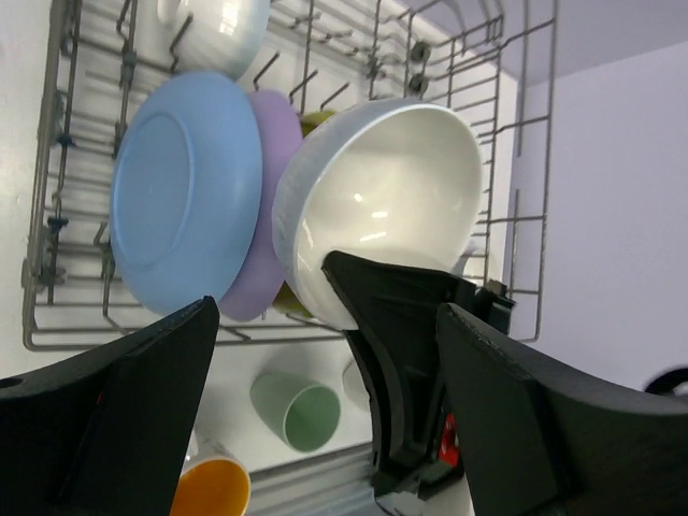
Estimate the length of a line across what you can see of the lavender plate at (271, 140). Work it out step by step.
True size: about 17.5 cm
Edges: (247, 319), (279, 92)
Apparent size = sqrt((279 - 247)^2 + (319 - 92)^2) = 229 px
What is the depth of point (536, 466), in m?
0.073
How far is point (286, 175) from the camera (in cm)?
19.4
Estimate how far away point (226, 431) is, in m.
0.515
